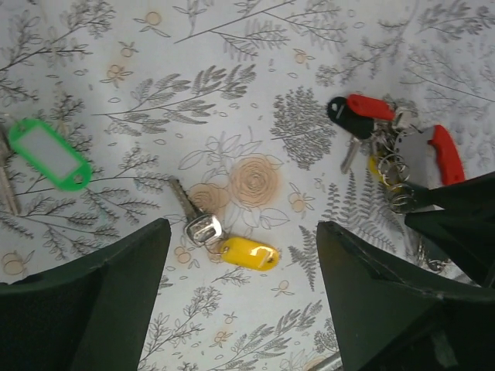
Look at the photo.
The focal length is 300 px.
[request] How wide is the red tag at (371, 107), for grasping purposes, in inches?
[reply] My estimate is 0.7 in.
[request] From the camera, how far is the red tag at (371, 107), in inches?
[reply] Estimated at 9.9 in.
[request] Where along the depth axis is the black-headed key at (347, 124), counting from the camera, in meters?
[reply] 0.248 m, roughly.
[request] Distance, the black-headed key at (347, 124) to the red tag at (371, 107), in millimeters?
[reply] That's roughly 27 mm.
